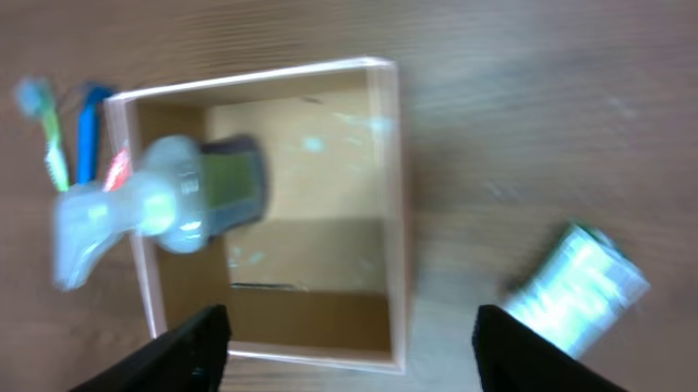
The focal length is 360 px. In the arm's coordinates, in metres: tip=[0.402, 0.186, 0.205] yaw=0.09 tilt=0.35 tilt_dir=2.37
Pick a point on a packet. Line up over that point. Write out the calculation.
Packet: pixel (576, 289)
Spot straight below the gripper: (395, 217)
Offset right in the picture ~ 0.127 m
Offset up in the picture ~ -0.061 m
Picture right, in the arm's axes = (cos(yaw), sin(yaw)) = (cos(0.09), sin(0.09)) = (0.996, 0.090)
Picture up, in the arm's axes = (-sin(yaw), cos(yaw)) = (-0.090, 0.996)
Move = offset right * picture right + offset up * picture up = 0.127 * (0.996, 0.090) + (-0.061) * (-0.090, 0.996) = (0.132, -0.049) m
Goal = tip + move = (0.402, 0.186) + (0.132, -0.049) = (0.534, 0.137) m
Length of the move = sqrt(0.132**2 + (-0.049)**2) = 0.141 m
Already lined up (within 0.02 m)? 0.141 >= 0.02, so no
